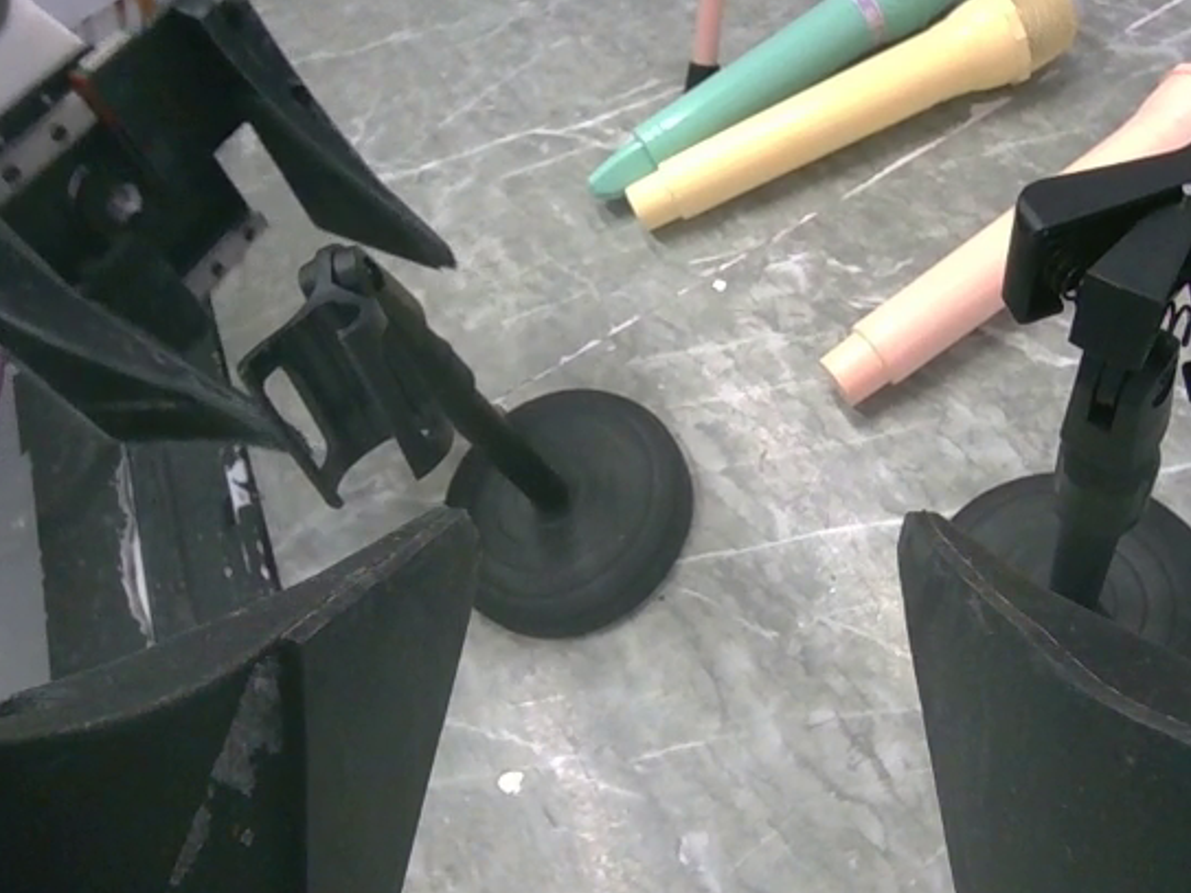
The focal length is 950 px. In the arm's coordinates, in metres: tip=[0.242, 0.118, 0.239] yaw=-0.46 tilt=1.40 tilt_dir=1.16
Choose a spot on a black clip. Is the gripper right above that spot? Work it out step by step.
Black clip: pixel (347, 356)
Where the gripper would land: (862, 781)
Gap right in the image ~ -0.120 m
Gap up in the image ~ 0.093 m
Image right, in the arm's axes = (cos(yaw), sin(yaw)) = (cos(-0.46), sin(-0.46)) = (0.896, -0.444)
Image up, in the arm's axes = (-sin(yaw), cos(yaw)) = (0.444, 0.896)
Move = gap right * image right + gap up * image up = -0.120 * (0.896, -0.444) + 0.093 * (0.444, 0.896) = (-0.066, 0.137) m
New position = tip + move = (0.242, 0.118) + (-0.066, 0.137) = (0.176, 0.255) m
Length of the move = sqrt((-0.066)**2 + 0.137**2) = 0.152 m
Lined up (within 0.02 m)? 0.152 >= 0.02, so no
